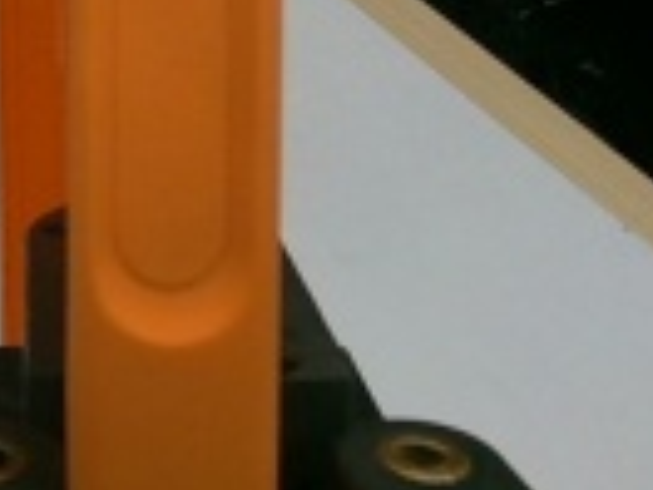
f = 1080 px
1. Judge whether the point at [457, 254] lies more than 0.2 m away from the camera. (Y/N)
Y.
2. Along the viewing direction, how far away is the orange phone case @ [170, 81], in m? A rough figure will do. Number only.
0.06
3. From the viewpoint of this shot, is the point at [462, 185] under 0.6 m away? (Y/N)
Y.
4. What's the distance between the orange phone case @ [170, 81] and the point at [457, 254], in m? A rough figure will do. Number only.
0.32
